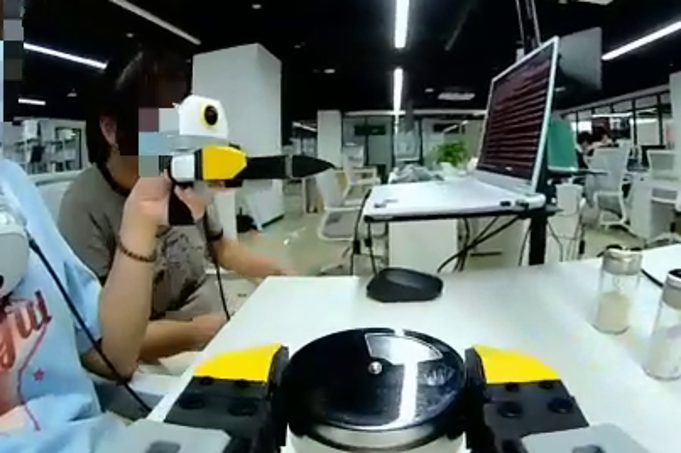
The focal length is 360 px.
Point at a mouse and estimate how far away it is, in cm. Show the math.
Position in the image: (394, 283)
Opposite edges: (367, 284), (441, 284)
Apparent size = 441 - 367 = 74 px
True size ≈ 9.8 cm
Distance = focal length * true size / apparent size = 360 * 9.8 / 74 = 47.7 cm
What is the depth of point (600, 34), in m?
1.420
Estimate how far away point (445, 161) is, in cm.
313.5
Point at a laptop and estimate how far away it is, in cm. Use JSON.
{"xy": [504, 185], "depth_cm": 58.9}
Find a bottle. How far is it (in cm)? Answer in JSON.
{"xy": [621, 269], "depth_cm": 28.7}
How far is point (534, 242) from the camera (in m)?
0.662
